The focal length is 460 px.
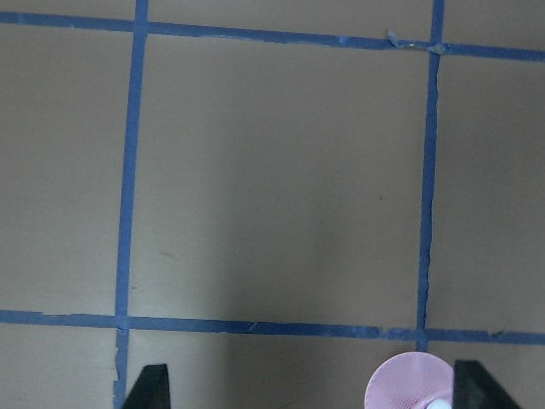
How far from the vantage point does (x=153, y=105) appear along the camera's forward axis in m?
0.385

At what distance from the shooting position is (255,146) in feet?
1.269

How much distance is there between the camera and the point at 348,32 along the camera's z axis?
1.289 feet

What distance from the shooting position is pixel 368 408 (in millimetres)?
370

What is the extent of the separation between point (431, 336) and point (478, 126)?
18.1 cm

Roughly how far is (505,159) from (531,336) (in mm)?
150

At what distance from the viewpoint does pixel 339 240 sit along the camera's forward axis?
1.269ft

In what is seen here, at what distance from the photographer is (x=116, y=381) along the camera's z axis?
37.7 centimetres

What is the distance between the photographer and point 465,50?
1.299 ft

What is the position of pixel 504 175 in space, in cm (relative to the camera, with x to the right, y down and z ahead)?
(19.6, -2.4, 39.4)

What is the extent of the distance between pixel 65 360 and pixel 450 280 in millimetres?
323

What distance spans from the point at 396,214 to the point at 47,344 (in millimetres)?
305

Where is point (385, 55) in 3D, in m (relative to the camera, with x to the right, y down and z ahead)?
(0.095, -0.126, 0.393)

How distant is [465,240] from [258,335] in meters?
0.190

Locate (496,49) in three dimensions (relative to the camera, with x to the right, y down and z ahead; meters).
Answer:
(0.191, -0.132, 0.397)

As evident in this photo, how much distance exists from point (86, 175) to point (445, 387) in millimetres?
337

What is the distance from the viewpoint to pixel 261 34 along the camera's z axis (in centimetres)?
39.0

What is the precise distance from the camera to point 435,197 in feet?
1.282
